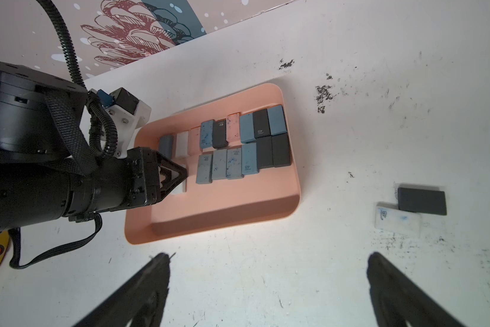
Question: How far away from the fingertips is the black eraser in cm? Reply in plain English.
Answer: About 22.2 cm.

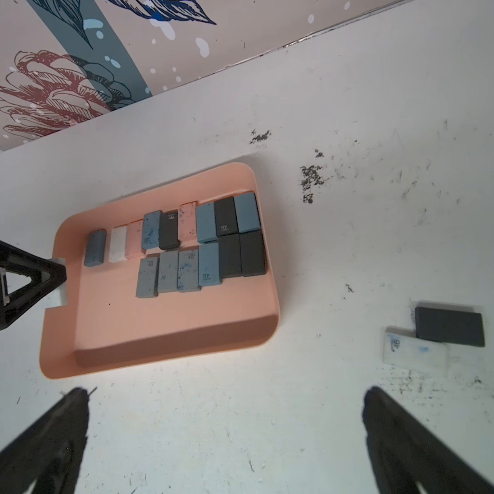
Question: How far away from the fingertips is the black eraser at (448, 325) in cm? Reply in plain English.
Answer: About 22.9 cm.

